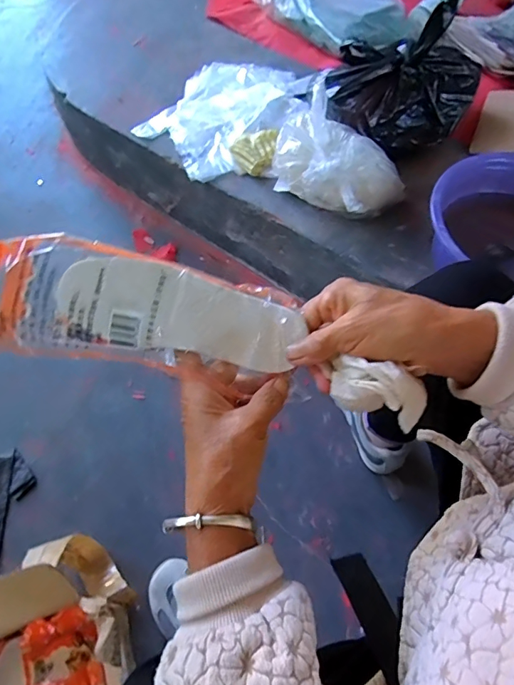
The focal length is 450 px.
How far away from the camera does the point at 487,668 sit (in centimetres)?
20.2

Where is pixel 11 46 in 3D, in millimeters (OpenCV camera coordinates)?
(-716, -861, 1301)

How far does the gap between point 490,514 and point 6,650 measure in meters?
0.581

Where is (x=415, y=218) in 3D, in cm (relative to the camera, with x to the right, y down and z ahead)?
(28.7, -22.4, 81.0)

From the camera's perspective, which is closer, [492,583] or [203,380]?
[492,583]

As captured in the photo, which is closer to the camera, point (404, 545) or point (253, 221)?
point (404, 545)

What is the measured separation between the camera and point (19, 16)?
1385 millimetres

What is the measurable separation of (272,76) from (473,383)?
90.9cm

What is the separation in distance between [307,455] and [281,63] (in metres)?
0.853

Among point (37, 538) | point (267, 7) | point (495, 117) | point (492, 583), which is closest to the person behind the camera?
point (492, 583)

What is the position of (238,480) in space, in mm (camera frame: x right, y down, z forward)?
(-12, 87, 282)

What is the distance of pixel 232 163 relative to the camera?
839mm

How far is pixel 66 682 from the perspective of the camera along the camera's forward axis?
50.3cm

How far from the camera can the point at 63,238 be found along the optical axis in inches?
12.14

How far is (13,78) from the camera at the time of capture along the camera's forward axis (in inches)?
48.66

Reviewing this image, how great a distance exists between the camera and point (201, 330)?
31.7 cm

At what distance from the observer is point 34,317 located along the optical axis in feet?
0.994

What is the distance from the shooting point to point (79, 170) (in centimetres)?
110.2

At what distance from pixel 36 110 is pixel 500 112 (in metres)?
1.135

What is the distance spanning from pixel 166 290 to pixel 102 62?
953 mm

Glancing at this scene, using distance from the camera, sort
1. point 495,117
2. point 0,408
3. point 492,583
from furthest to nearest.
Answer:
point 495,117 > point 0,408 > point 492,583

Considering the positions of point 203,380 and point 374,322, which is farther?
point 203,380

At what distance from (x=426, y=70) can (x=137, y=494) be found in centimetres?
89.8
